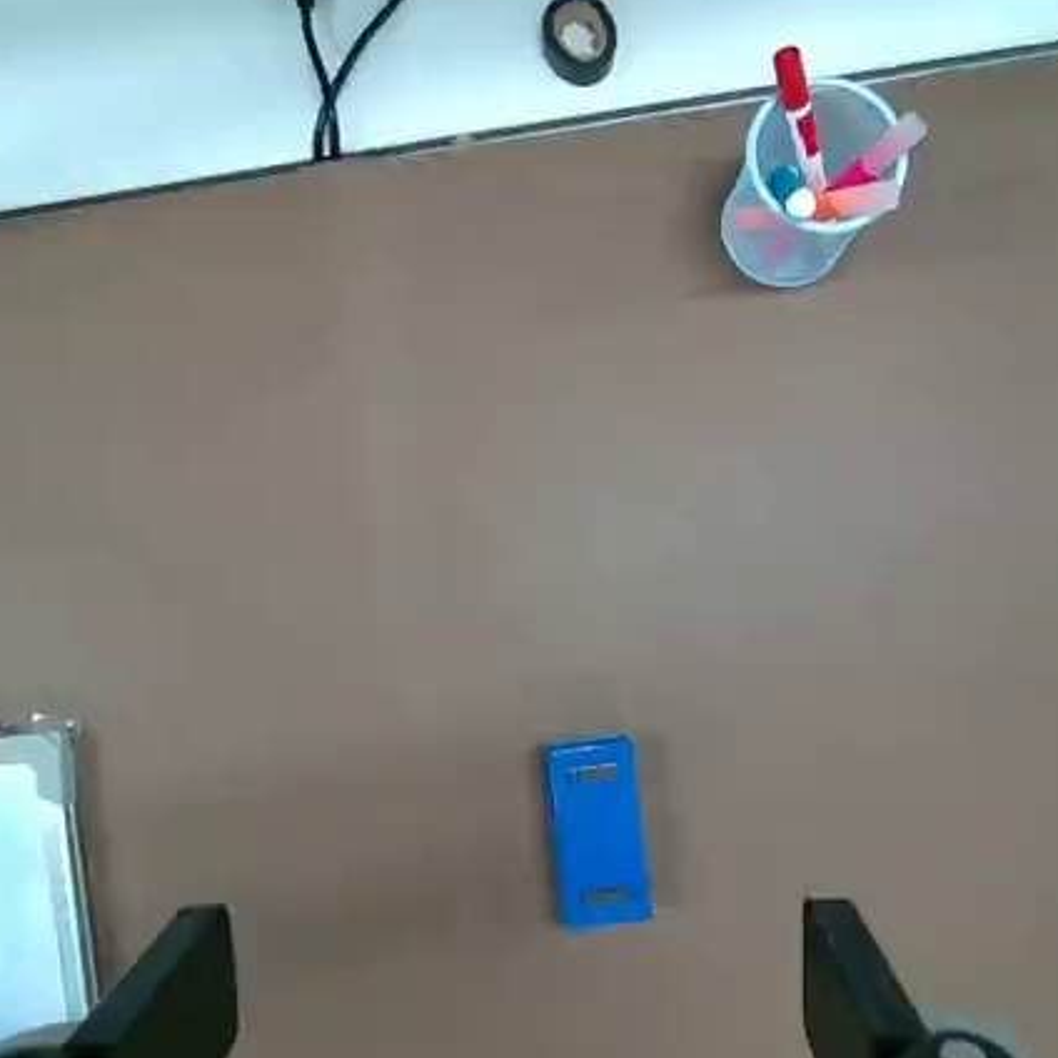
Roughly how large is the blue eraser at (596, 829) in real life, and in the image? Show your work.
Real size: about 11.0 cm
Opposite edges: (586, 742), (608, 925)
Size in pixels = sqrt((608 - 586)^2 + (925 - 742)^2) = 184 px
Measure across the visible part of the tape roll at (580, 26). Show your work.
Real size: about 4.7 cm
Opposite edges: (542, 38), (615, 38)
Size in pixels = 615 - 542 = 73 px
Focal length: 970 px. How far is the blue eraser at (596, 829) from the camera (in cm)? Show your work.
Distance from the camera = focal length * real size / size in pixels = 970 * 11.0 / 184 = 58.0 cm
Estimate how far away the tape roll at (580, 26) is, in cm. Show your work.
Distance from the camera = focal length * real size / size in pixels = 970 * 4.7 / 73 = 62.5 cm
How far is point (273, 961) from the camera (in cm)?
59.4
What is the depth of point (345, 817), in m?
0.600
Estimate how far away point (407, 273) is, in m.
0.623
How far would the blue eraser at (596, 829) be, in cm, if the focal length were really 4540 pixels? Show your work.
Distance from the camera = focal length * real size / size in pixels = 4540 * 11.0 / 184 = 271.4 cm
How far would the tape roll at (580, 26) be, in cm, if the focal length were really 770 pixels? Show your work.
Distance from the camera = focal length * real size / size in pixels = 770 * 4.7 / 73 = 49.6 cm
